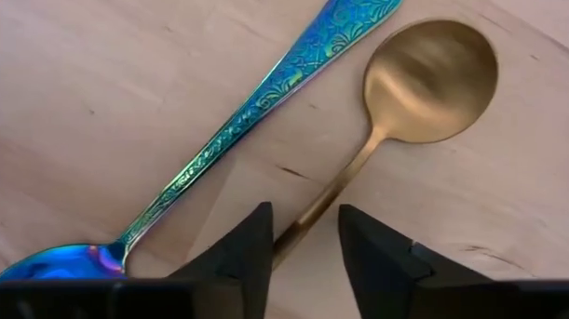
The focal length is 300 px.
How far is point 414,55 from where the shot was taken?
97mm

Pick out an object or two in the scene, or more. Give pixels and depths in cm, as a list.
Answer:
- iridescent blue-teal spoon [266, 106]: 10.1 cm
- gold spoon [432, 76]: 9.8 cm

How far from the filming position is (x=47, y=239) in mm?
104

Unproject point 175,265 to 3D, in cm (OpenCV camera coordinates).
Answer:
(-3.9, 3.8, 10.7)

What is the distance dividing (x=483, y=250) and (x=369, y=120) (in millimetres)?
66

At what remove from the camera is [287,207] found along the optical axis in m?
0.107

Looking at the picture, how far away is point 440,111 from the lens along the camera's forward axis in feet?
0.330

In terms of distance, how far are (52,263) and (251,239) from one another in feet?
0.226

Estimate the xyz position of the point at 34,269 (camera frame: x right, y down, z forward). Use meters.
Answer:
(-0.078, 0.034, 0.093)

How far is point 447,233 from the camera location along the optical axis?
11.1 centimetres

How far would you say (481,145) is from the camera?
10.9cm

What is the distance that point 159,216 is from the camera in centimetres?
10.3

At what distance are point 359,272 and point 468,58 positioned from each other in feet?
0.250

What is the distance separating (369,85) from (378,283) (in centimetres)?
6.1

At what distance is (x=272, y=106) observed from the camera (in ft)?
0.332
